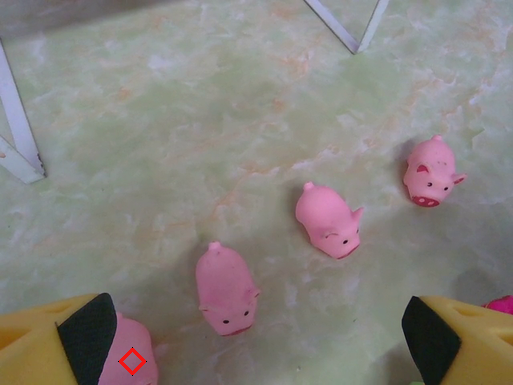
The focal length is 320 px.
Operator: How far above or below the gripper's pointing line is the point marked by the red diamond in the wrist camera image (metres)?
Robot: Down 0.069 meters
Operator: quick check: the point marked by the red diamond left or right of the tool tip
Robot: Left
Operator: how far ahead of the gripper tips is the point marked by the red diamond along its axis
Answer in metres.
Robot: Approximately 0.020 meters
